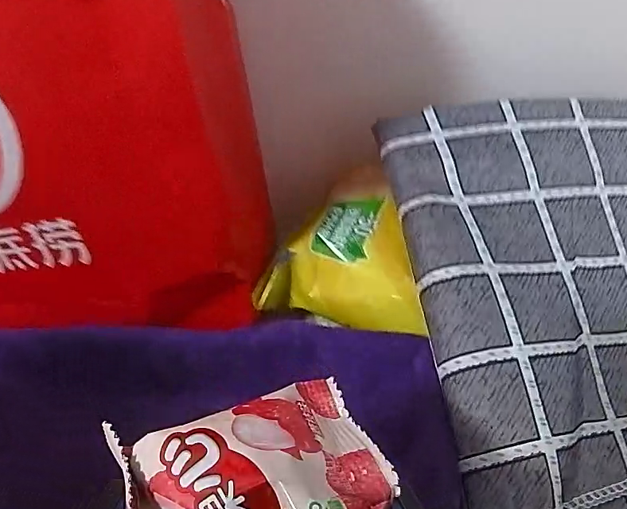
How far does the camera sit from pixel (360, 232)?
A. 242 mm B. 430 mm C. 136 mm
A.
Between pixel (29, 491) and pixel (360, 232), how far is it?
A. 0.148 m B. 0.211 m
B.
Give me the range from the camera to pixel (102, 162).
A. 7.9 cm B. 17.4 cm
B.
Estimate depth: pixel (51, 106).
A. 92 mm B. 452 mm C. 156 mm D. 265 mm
C.
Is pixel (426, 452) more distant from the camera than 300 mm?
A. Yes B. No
B.
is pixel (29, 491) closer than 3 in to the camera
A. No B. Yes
A.
